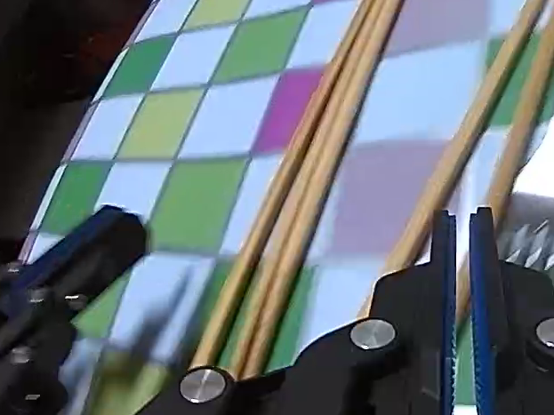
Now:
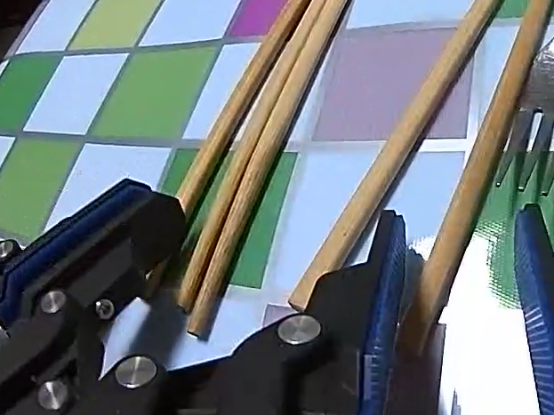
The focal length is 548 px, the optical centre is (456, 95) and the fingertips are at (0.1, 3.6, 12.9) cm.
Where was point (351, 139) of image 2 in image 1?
[360, 253]
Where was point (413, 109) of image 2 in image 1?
[412, 224]
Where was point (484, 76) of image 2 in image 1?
[474, 189]
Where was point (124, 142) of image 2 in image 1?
[171, 252]
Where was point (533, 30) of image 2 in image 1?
[518, 142]
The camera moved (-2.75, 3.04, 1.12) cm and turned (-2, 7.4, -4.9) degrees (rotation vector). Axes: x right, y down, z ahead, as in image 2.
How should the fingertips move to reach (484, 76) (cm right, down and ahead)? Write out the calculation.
Same point in image 1: (474, 189)
Lens distortion: small
Without the rotation = (474, 189) rotated by (2, -7.4, 4.9) degrees = (396, 168)
Parallax in y = 168 - 76 = 92 px
Pixels from centre = 168 - 95 = 73 px
Depth = (focal length * move down - pixels from centre * move ahead) / parallax = (548 * 3.04 - 73 * 1.12) / 92 = (1665.92 - 81.76) / 92 = 1584.16 / 92 = 17.2 cm
Right of the camera = (x - centre x) * depth / focal length = (484 - 456) * 17.2 / 548 = 0.9 cm
Down from the camera = (y - centre y) * depth / focal length = (76 - 95) * 17.2 / 548 = -0.6 cm
Offset = (right, down, depth) - fingertips = (0.9, -0.6, 17.2) - (0.1, 3.6, 12.9) = (0.8, -4.2, 4.3) cm
Between the fingers? no
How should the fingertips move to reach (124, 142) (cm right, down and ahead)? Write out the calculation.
Same point in image 1: (171, 252)
Lens distortion: too large to triangulate
Depth by eye ~ 17.5 cm
Right of the camera ~ -12.3 cm
Down from the camera ~ 1.7 cm
Offset = (right, down, depth) - fingertips = (-12.3, 1.7, 17.5) - (0.1, 3.6, 12.9) = (-12.4, -1.9, 4.6) cm
Between the fingers? no
